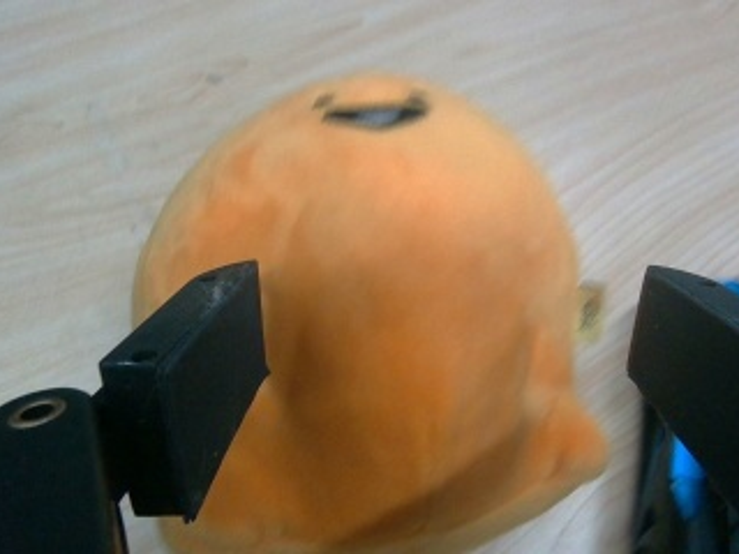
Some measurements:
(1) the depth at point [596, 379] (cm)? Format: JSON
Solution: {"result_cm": 19.2}
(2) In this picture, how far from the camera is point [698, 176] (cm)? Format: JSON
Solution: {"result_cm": 23.8}
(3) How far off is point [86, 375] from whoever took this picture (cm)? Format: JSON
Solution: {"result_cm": 20.1}
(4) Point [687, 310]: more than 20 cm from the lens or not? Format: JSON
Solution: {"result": false}
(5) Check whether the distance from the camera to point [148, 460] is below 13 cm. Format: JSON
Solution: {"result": true}
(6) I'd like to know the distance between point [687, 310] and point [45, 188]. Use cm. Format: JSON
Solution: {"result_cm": 27.1}
